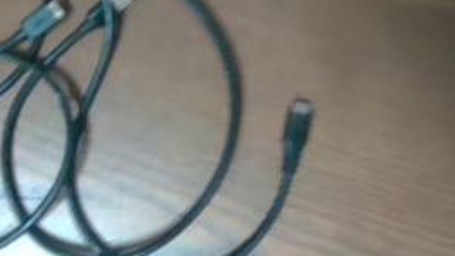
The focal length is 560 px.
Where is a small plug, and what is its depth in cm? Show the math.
Position in the image: (298, 118)
Endpoints: (286, 173), (303, 99)
Size in the image = sqrt((303 - 286)^2 + (173 - 99)^2) = 76 px
Actual size ≈ 4.8 cm
Distance = focal length * actual size / size in the image = 560 * 4.8 / 76 = 35.4 cm
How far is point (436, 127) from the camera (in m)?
0.355
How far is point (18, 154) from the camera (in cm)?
36.4
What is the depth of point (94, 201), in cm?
35.8
